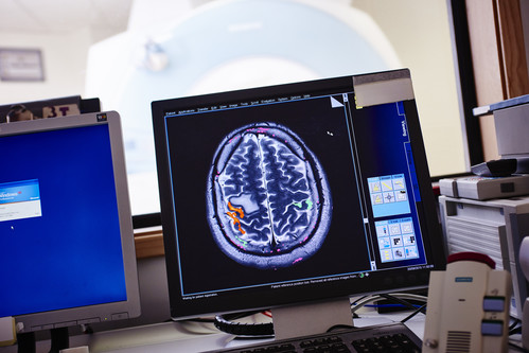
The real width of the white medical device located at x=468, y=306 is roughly 11 centimeters.
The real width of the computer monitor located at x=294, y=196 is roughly 42 centimeters.
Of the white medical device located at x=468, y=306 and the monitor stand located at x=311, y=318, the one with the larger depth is the monitor stand.
